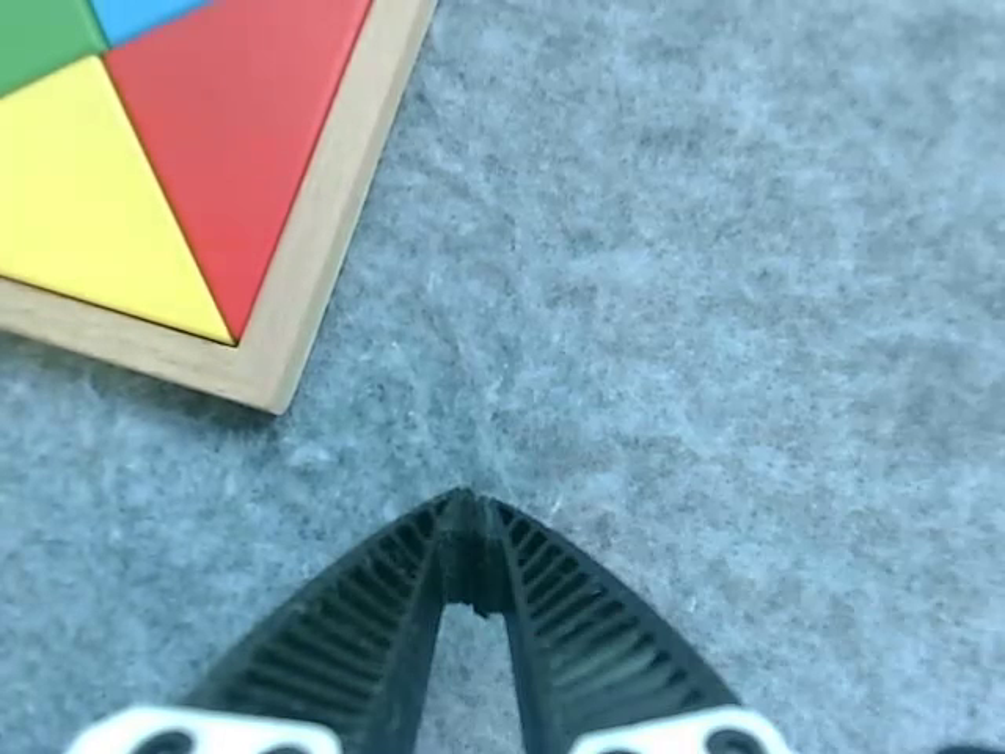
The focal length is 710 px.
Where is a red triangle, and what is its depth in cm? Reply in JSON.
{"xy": [228, 87], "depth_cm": 14.1}
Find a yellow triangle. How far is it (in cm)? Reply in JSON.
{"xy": [88, 228], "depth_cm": 13.6}
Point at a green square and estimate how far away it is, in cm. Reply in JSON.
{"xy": [47, 35], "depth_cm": 14.3}
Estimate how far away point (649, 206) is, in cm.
14.5
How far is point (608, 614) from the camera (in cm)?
9.5
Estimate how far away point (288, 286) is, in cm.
13.5
